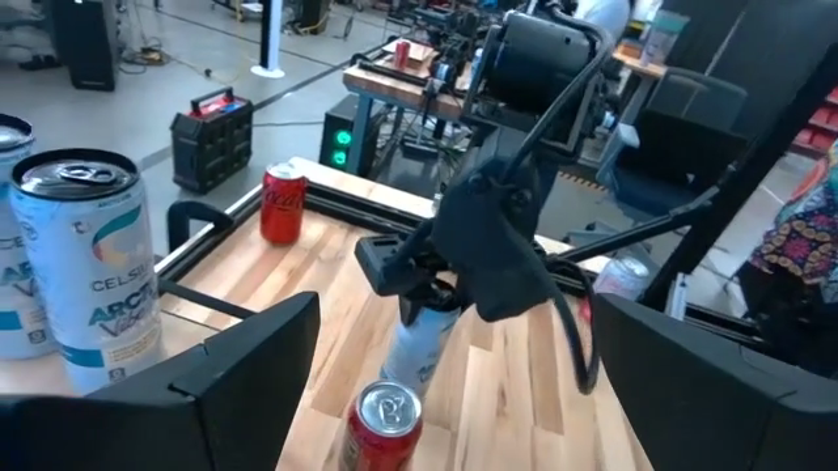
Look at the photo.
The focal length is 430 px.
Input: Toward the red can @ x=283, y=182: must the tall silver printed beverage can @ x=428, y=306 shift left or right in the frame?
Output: left
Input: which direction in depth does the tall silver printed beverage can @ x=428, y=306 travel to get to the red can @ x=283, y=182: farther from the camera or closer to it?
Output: farther
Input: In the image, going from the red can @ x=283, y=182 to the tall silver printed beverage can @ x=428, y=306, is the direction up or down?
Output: down
